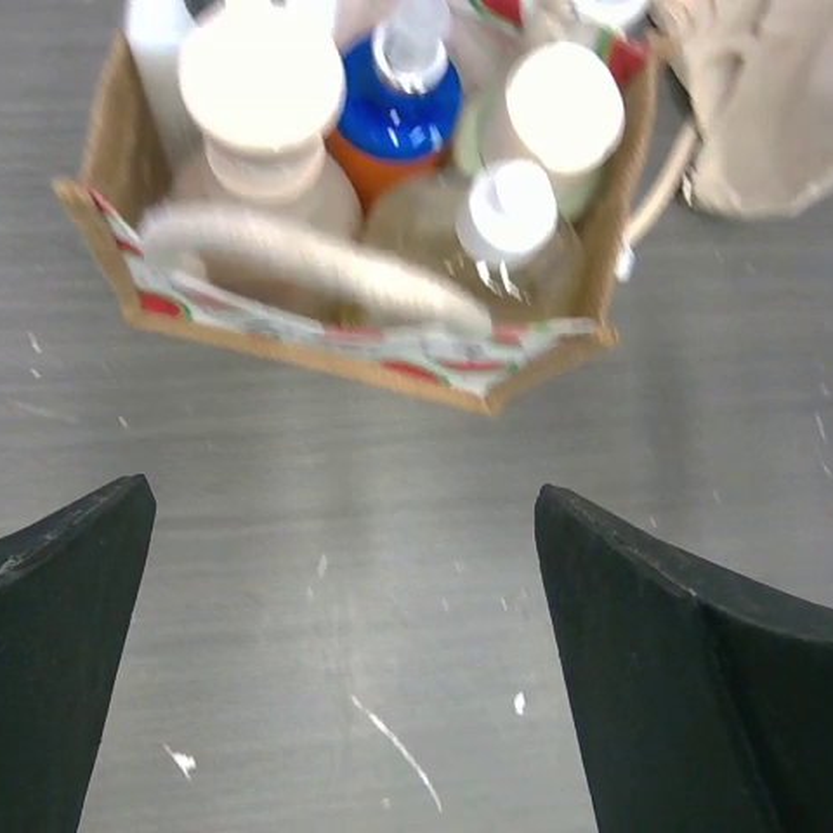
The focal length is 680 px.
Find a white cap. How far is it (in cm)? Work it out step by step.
Pixel: (509, 209)
Opposite edges: (507, 160), (507, 264)
Span in pixels = 264 - 160 = 104 px
True span ≈ 3.4 cm
Distance = focal length * true span / span in pixels = 680 * 3.4 / 104 = 22.2 cm
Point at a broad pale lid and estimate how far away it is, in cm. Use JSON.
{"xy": [261, 78], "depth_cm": 19.4}
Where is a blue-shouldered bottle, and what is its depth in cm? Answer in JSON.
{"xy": [396, 104], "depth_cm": 26.4}
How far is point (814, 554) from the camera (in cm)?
41.7
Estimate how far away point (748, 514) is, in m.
0.41
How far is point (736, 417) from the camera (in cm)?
42.1
